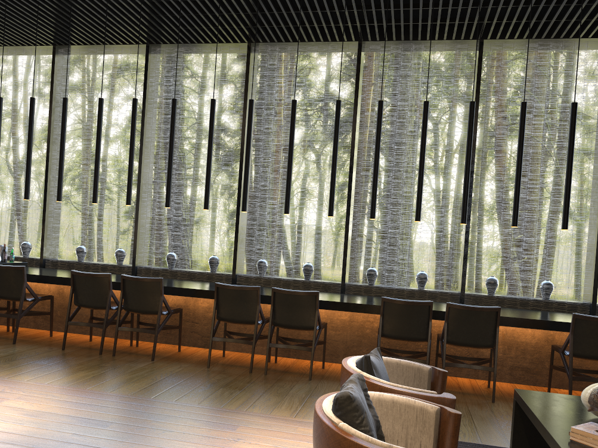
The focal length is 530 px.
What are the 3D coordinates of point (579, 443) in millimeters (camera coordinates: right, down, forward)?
(1113, 870, 2046)

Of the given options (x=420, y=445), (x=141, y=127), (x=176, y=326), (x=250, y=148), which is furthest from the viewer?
(x=141, y=127)

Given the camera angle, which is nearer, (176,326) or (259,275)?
(176,326)

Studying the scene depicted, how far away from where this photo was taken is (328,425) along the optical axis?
1861mm

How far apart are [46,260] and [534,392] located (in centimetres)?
713

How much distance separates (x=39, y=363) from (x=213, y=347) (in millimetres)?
1827

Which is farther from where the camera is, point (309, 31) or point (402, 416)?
point (309, 31)

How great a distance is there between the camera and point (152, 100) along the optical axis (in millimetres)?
7755

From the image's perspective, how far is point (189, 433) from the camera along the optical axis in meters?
3.26

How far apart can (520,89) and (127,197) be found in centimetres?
494

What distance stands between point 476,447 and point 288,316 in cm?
214

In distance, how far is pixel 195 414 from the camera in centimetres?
363

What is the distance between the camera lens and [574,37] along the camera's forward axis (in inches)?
253

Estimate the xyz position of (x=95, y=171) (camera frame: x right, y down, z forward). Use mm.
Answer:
(-2430, -626, 6350)

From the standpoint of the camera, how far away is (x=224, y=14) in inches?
276

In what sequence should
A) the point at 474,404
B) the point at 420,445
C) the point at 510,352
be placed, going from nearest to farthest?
the point at 420,445, the point at 474,404, the point at 510,352

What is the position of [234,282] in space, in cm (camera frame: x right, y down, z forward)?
(-88, 79, 715)

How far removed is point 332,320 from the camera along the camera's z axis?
5.65 metres

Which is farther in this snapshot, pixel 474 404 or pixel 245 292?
pixel 245 292

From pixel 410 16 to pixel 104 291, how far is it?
4.53 meters

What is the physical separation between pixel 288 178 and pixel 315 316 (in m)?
1.66

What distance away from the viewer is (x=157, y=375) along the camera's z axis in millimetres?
4623

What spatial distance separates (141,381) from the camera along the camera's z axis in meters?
4.37
